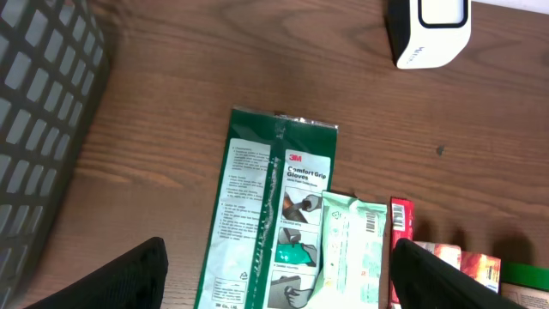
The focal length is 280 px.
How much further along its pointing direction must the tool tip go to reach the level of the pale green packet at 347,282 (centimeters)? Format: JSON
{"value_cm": 14.2}
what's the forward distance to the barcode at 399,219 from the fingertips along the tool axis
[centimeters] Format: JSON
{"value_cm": 20.7}
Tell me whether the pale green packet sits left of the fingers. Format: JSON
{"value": false}
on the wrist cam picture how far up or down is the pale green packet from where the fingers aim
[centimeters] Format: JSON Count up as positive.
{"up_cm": -18.9}
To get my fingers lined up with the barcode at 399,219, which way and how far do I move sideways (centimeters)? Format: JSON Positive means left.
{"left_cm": -15.4}
